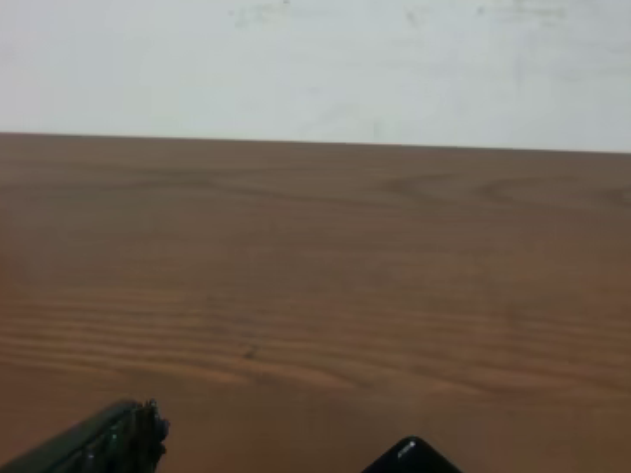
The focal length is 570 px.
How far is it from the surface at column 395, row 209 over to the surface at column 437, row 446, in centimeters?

They're about 24.6 cm apart.

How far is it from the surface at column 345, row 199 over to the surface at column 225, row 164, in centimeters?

They're about 14.7 cm apart.

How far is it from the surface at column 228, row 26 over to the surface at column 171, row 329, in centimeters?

They're about 33.2 cm apart.

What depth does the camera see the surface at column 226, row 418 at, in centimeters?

The camera is 31.2 cm from the surface at column 226, row 418.

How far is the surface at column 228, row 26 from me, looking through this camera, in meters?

Approximately 0.578 m.

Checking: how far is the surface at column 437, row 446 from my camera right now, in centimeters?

I'd estimate 28.2 cm.

